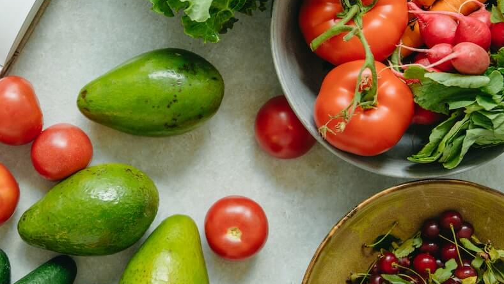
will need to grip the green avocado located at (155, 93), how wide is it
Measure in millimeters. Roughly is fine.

69 millimetres

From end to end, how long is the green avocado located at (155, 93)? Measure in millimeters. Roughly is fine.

124 millimetres

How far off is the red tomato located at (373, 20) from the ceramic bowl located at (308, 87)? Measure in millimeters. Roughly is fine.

85 millimetres

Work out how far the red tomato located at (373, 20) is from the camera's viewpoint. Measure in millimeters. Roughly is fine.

800 millimetres

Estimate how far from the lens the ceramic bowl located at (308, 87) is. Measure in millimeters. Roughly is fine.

855 millimetres

